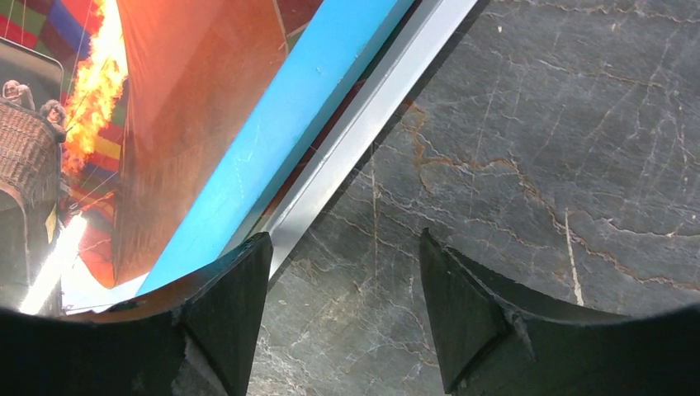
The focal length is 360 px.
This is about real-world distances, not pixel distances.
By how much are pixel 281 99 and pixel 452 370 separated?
115mm

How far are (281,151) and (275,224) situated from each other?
3.3cm

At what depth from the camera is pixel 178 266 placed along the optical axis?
0.545 ft

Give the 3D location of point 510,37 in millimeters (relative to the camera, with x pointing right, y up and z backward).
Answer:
(62, 62, -135)

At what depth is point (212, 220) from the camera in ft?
0.519

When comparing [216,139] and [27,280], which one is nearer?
[216,139]

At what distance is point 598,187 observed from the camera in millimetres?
139

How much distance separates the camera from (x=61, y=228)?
17.7 cm

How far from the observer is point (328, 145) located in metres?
0.148

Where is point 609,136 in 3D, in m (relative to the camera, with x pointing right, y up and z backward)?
(0.100, 0.024, -0.135)

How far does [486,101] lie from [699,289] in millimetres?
112

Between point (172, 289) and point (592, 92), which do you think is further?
point (592, 92)

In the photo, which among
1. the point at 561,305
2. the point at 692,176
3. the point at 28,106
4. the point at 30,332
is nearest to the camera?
the point at 30,332

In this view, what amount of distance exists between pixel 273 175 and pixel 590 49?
13.1 centimetres

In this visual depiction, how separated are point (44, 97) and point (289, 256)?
13.7cm

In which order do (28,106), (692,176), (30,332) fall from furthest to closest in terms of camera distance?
1. (28,106)
2. (692,176)
3. (30,332)

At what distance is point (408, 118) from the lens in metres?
0.146

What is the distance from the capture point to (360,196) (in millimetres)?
155

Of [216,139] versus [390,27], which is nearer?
[390,27]

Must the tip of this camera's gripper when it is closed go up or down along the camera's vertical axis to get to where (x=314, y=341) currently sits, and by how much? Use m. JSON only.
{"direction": "down", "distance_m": 0.051}

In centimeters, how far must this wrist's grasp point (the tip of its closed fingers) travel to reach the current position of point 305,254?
2.4

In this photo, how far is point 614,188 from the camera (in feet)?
0.452

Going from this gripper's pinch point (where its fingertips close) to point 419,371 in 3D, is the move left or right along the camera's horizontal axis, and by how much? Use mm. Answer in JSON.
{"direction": "right", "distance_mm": 35}

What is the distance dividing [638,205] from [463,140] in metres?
0.072

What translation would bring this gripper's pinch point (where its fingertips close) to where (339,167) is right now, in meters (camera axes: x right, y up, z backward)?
(-0.002, 0.030, 0.000)

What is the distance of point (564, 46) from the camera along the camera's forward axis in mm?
132

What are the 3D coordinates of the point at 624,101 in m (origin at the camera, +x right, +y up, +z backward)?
(0.103, 0.036, -0.132)
